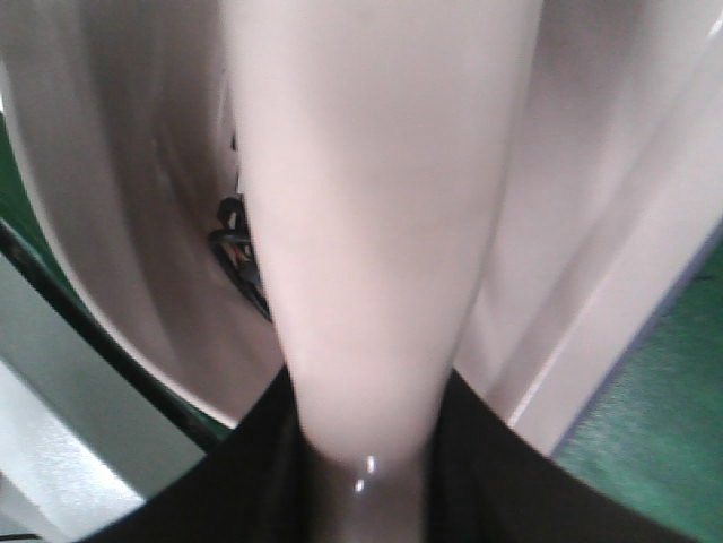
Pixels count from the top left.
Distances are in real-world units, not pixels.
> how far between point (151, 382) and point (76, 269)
My estimate is 8.9 cm.
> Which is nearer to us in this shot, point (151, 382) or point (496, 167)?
It's point (496, 167).
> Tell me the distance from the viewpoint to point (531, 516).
Somewhere near 6.2 cm.
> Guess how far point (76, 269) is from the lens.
Roughly 14.9 cm from the viewpoint.
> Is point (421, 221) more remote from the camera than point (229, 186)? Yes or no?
no
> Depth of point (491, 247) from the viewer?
About 18.2 cm.
